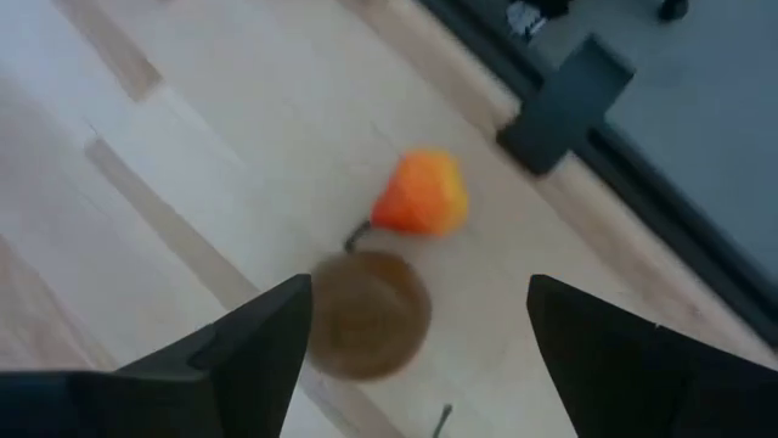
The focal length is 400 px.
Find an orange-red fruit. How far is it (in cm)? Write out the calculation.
Position in the image: (419, 195)
Edges: (414, 235), (422, 149)
Size in the image = sqrt((422 - 414)^2 + (235 - 149)^2) = 86 px
Real size ≈ 3.0 cm
Depth = focal length * real size / size in the image = 400 * 3.0 / 86 = 14.0 cm
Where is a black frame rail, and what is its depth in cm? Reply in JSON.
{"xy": [571, 104], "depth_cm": 15.0}
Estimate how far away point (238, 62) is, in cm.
15.7
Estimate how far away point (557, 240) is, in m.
0.153
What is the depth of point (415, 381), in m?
0.148
